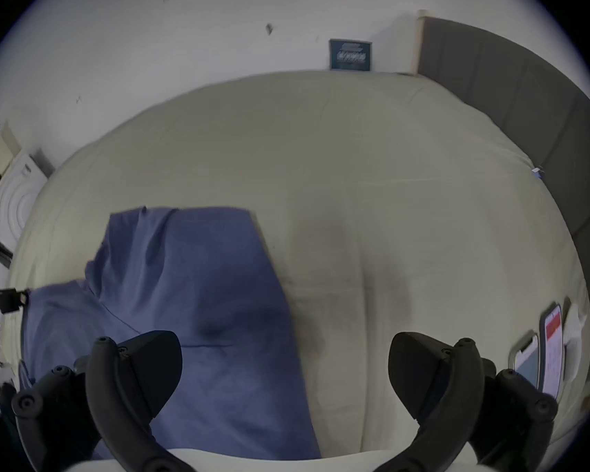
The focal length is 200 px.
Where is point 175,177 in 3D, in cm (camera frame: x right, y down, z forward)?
(-15.0, -7.5, 21.1)

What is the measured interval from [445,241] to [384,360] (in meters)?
0.121

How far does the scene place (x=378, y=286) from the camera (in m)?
0.138

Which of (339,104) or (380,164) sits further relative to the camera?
(339,104)

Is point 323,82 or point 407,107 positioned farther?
point 323,82

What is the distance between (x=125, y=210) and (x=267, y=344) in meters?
0.240

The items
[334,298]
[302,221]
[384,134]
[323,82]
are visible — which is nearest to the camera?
[334,298]

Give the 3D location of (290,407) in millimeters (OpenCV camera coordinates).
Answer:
(-2, 118, 101)

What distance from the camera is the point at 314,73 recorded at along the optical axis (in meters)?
0.415

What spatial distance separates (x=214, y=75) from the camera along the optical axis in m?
0.539

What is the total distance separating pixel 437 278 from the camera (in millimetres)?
136

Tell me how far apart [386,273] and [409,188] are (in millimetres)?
103

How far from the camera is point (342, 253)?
15.3 cm

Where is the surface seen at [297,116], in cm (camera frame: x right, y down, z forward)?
(0.6, -18.2, 26.4)

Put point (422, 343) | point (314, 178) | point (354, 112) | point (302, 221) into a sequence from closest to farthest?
point (422, 343)
point (302, 221)
point (314, 178)
point (354, 112)

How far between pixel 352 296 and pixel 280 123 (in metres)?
0.247

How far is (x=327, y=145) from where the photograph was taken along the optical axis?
221 mm

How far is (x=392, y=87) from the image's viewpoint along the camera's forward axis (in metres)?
0.348

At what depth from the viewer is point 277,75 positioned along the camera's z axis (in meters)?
0.426

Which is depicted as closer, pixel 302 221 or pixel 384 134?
pixel 302 221

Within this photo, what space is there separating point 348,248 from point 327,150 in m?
0.127

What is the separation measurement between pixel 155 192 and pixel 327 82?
42.4 centimetres

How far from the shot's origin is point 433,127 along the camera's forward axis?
25.0 cm
